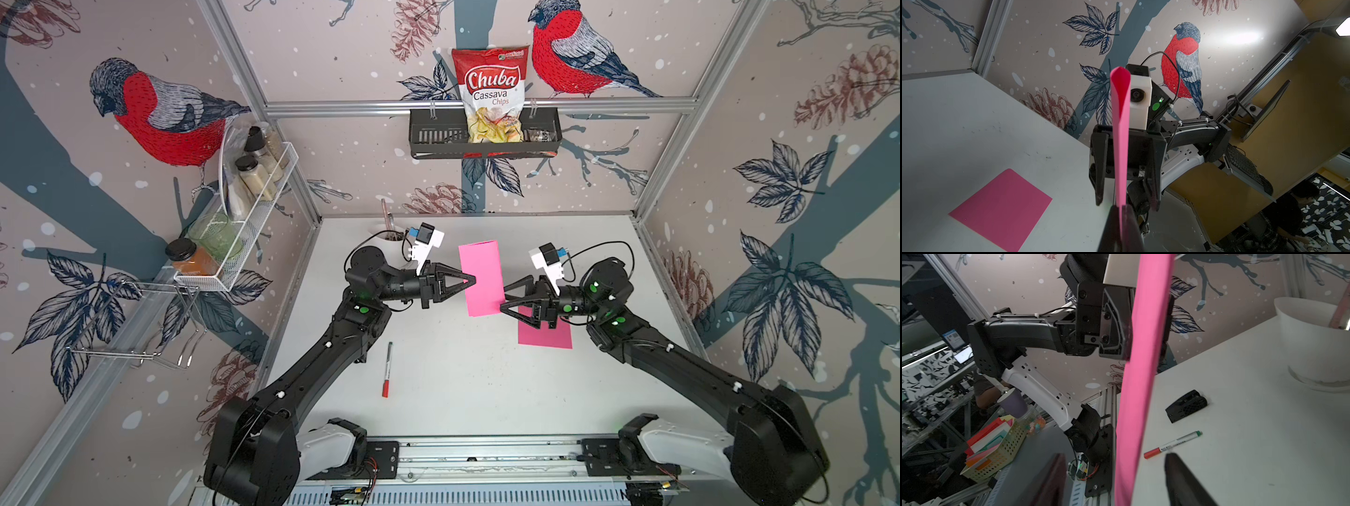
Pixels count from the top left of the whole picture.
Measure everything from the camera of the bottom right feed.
Input: I'm aiming for the white bowl at pixel x=1320, y=352: left or right from here? Answer in a sentence.
Output: The white bowl at pixel x=1320, y=352 lies to the gripper's right.
Input: How far in front of the tool tip does the white bowl at pixel x=1320, y=352 sit along the gripper's axis, ignoring sideways offset? Answer in a sentence.
Output: Ignoring sideways offset, the white bowl at pixel x=1320, y=352 is ahead of the fingertips along the gripper's pointing direction by 23.6 cm.
